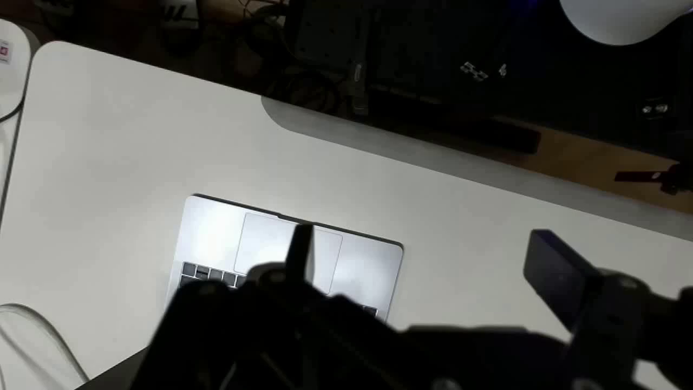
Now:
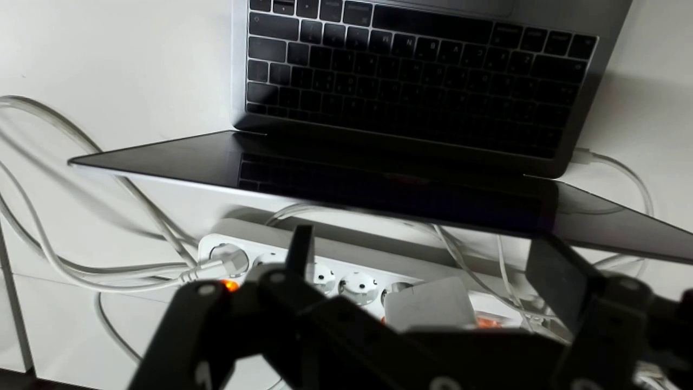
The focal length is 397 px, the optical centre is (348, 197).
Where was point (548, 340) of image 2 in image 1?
on the gripper
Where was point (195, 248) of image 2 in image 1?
out of view
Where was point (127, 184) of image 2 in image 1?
[78, 371]
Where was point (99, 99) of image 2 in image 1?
[76, 314]
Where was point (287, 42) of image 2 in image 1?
hidden
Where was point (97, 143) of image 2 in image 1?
[65, 341]
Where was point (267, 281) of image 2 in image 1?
on the gripper
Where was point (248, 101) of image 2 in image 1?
hidden
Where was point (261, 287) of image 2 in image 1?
on the gripper
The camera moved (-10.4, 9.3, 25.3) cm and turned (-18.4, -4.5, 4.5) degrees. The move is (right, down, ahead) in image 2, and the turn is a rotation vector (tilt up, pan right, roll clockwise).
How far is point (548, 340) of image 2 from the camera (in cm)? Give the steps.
Same point in image 1: it moves with the camera, so can't triangulate
Depth ≈ 9.4 cm
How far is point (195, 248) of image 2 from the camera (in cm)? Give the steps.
Same point in image 1: out of view, so can't triangulate
Depth ≈ 42.7 cm
